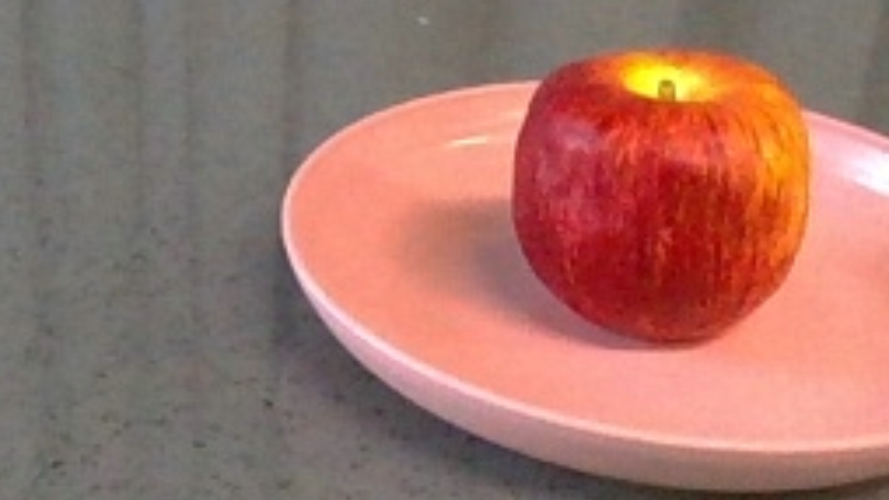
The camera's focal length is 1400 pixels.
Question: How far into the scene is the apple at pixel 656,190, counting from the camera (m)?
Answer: Depth: 0.313 meters.

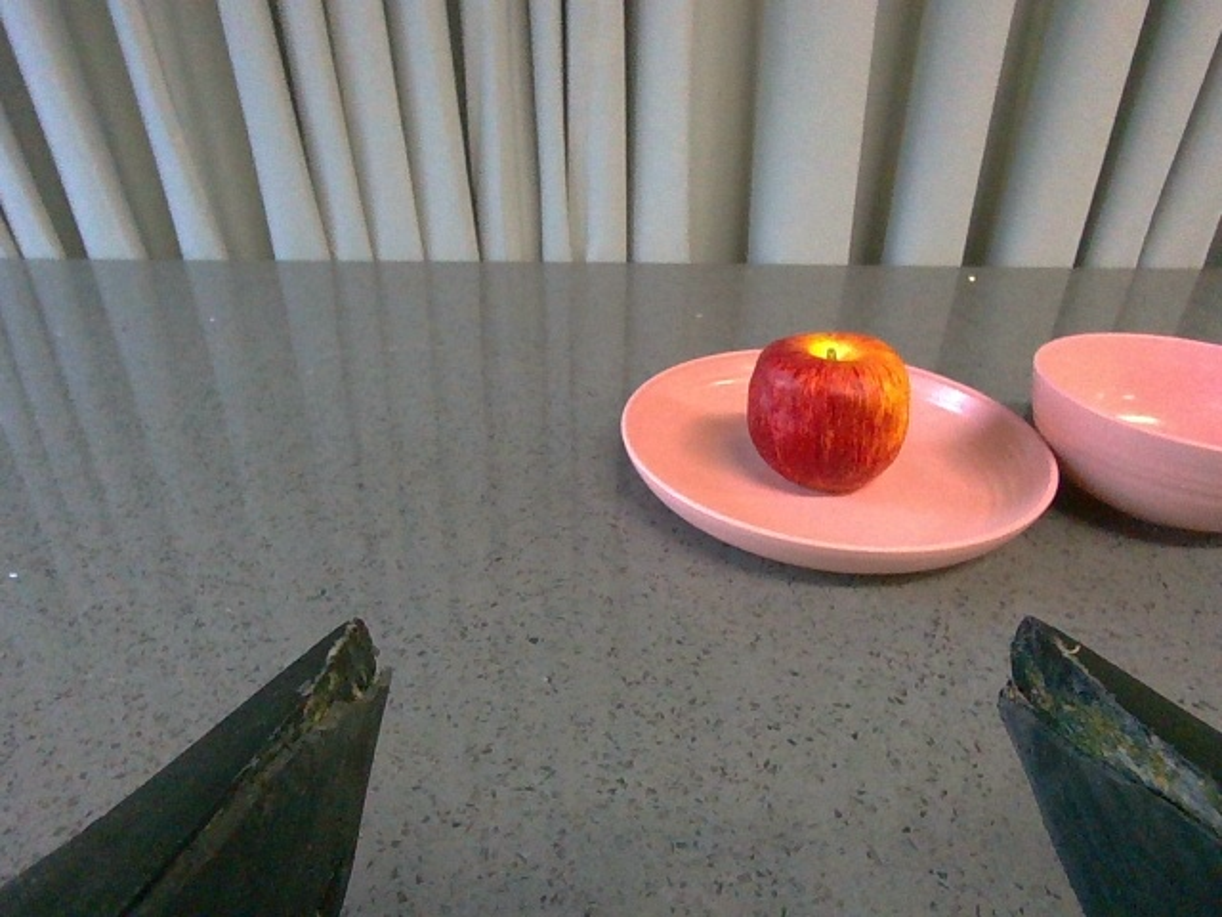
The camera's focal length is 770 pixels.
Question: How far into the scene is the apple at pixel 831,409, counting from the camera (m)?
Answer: Depth: 0.312 meters.

